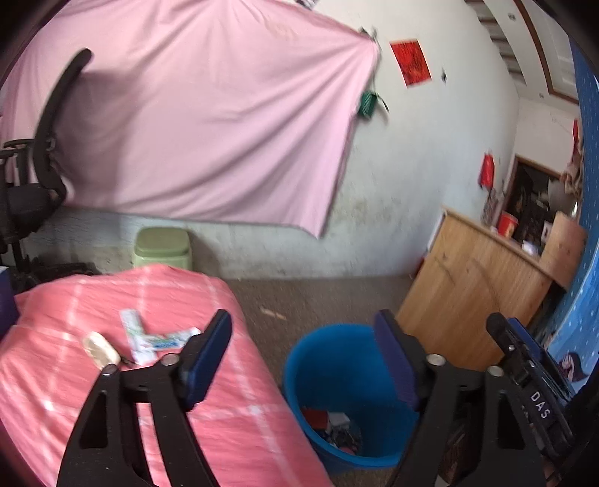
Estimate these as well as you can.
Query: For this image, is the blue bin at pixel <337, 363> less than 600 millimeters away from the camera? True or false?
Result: True.
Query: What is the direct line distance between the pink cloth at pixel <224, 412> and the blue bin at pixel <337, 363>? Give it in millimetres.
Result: 289 millimeters or so.
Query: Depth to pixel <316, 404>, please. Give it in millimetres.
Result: 454 millimeters or so.
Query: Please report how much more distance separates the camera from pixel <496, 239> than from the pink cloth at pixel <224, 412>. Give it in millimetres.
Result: Estimated 281 millimeters.
